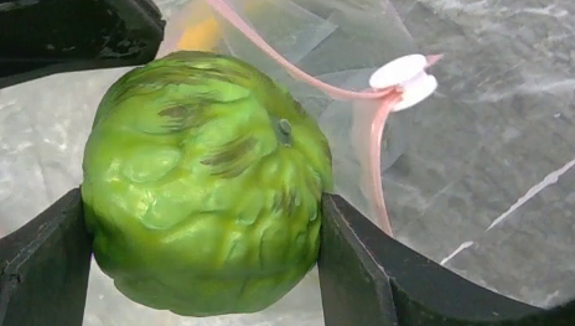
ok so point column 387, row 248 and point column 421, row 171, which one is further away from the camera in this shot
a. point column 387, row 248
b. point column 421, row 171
b

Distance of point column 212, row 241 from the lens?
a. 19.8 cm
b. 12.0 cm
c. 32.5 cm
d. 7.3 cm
b

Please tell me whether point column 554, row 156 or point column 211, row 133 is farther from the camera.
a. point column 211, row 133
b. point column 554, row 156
b

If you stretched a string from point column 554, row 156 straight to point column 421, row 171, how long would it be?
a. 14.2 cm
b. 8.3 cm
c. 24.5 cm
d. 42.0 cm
b

